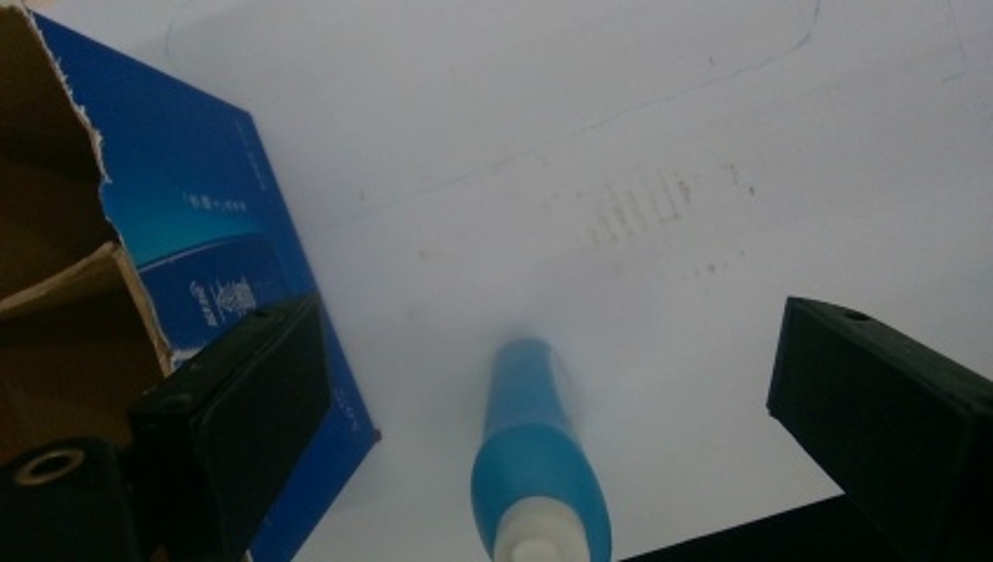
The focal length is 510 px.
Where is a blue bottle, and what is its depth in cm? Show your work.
Pixel: (537, 464)
Endpoints: (471, 480), (578, 445)
Size in pixels = sqrt((578 - 471)**2 + (480 - 445)**2) = 113 px
Physical size ~ 4.3 cm
Depth = focal length * physical size / size in pixels = 510 * 4.3 / 113 = 19.4 cm
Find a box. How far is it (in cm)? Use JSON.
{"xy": [207, 254], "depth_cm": 23.4}
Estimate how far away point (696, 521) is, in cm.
36.0
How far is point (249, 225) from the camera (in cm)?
28.2
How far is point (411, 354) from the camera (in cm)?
34.7
